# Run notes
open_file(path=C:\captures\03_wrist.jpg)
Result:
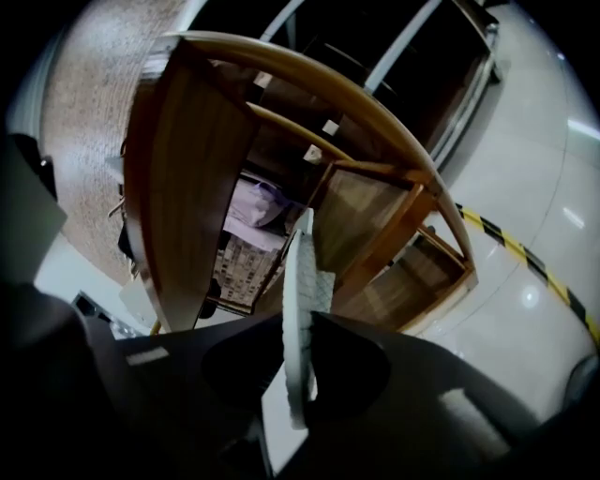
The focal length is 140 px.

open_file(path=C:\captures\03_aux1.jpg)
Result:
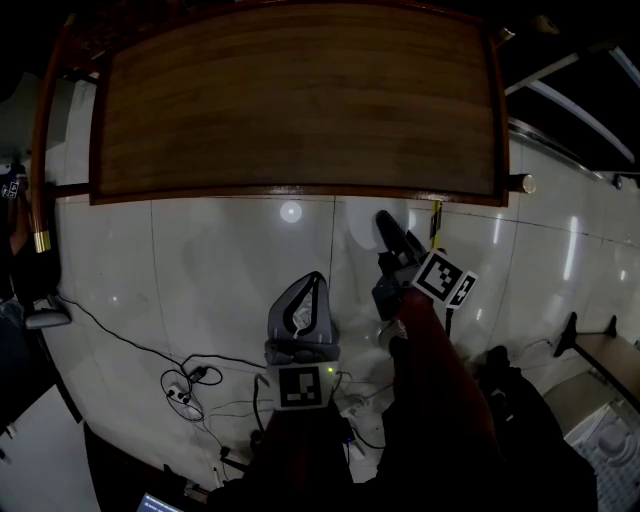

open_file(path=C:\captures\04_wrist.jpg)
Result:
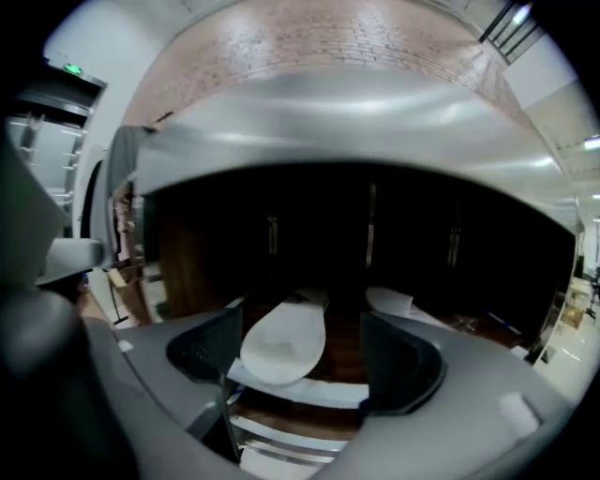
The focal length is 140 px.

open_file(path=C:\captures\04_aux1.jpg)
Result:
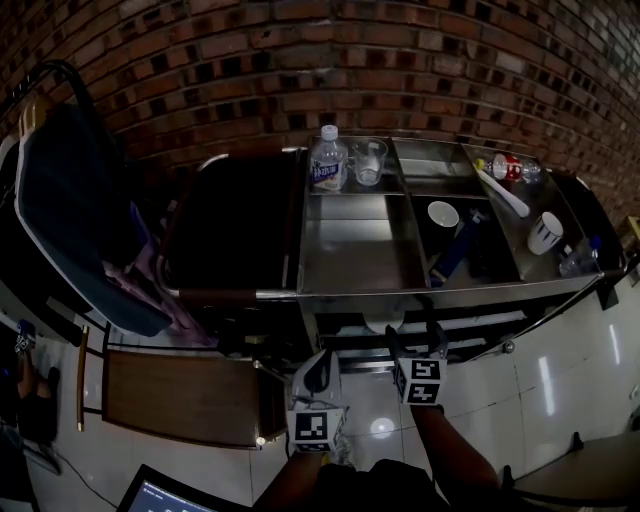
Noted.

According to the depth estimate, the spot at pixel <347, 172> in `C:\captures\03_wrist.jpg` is 26cm from the camera.
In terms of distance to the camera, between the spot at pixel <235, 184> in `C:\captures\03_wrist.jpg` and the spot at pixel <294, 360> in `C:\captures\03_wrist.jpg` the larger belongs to the spot at pixel <235, 184> in `C:\captures\03_wrist.jpg`.
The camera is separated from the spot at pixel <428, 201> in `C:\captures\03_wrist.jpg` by 9cm.
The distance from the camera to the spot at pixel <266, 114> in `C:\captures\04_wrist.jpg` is 7cm.
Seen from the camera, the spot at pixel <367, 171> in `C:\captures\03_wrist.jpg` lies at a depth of 17cm.
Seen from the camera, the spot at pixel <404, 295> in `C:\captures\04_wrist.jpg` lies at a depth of 27cm.
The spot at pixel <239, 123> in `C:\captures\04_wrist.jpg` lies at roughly 8cm from the camera.
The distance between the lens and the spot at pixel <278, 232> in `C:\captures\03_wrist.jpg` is 62cm.
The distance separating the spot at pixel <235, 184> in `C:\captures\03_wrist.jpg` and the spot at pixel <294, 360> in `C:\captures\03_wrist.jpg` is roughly 38cm.
